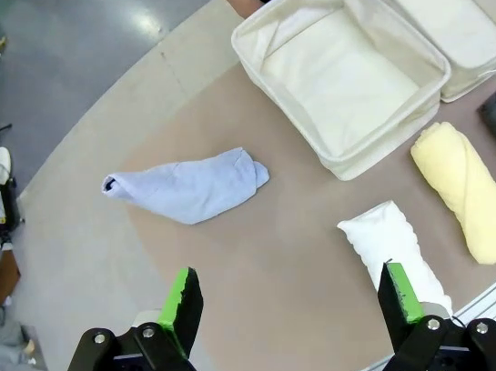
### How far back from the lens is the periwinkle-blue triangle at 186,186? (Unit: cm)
49 centimeters

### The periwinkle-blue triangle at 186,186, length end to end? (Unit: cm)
22 centimeters

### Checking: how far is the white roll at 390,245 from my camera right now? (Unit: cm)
44 centimeters

